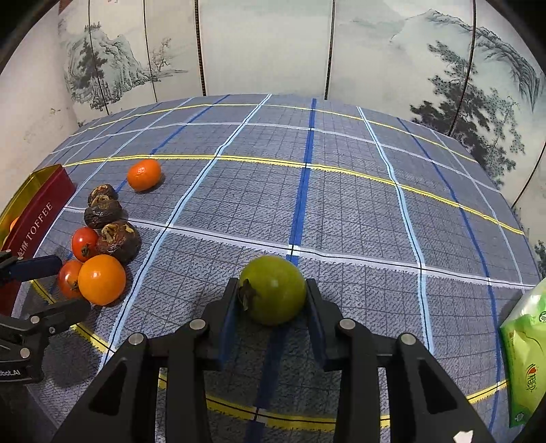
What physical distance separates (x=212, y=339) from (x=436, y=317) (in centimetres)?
14.8

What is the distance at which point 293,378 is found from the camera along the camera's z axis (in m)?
0.092

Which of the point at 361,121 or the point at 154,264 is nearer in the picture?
the point at 154,264

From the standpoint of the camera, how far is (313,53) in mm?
524

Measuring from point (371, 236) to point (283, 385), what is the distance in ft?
0.410

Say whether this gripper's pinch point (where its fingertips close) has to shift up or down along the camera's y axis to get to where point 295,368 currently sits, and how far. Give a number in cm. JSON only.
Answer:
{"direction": "down", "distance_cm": 3.8}

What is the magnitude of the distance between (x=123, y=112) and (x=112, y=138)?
0.258 m

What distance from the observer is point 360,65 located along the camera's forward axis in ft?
1.648

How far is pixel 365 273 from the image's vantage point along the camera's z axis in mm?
133

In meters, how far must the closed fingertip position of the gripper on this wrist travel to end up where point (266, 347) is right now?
0.038

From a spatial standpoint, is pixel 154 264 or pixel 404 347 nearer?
pixel 404 347

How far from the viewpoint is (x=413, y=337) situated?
0.062m

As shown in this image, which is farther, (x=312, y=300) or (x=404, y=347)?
(x=312, y=300)

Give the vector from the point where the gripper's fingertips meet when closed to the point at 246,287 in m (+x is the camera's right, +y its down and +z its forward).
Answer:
(-0.013, -0.010, -0.032)

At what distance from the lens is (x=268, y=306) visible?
3.72 inches

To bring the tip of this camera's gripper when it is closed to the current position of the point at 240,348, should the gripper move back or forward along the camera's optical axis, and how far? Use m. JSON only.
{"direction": "back", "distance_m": 0.026}

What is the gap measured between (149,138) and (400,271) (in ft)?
1.250

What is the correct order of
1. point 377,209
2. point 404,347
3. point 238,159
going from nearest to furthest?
1. point 404,347
2. point 377,209
3. point 238,159

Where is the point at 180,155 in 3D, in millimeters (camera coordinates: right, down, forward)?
(-114, -95, 235)

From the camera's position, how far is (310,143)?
250mm

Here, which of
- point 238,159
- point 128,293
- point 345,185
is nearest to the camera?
point 128,293

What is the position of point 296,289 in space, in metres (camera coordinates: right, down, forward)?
(0.012, 0.028, 0.097)

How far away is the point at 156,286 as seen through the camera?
0.126 metres

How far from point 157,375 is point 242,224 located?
0.122m

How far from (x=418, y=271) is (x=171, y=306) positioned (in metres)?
0.180

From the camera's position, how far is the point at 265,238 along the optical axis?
0.153m

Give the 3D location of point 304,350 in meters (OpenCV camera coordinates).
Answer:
(0.018, 0.066, 0.102)
